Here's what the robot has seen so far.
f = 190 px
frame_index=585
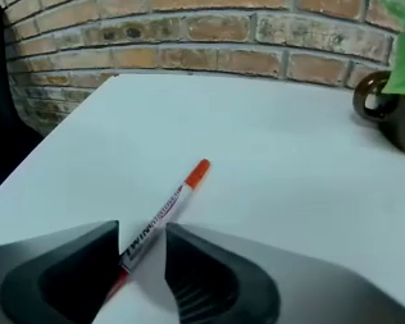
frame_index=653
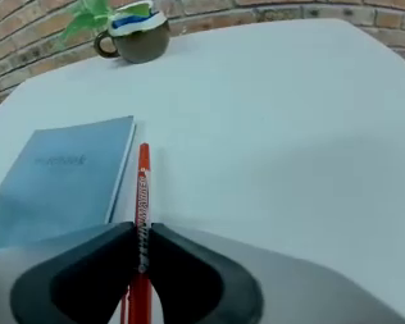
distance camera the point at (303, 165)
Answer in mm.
147 mm
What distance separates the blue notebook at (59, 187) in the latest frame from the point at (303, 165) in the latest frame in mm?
202 mm
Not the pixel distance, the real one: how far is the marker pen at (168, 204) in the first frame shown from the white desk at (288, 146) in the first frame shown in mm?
114 mm
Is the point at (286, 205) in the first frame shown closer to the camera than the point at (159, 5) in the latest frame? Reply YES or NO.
YES
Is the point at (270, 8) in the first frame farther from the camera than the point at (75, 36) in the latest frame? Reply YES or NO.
NO
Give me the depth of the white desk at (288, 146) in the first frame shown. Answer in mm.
172 mm
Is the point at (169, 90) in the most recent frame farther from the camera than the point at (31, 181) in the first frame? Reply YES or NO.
YES
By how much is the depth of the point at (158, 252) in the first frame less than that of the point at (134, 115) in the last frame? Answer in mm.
87 mm
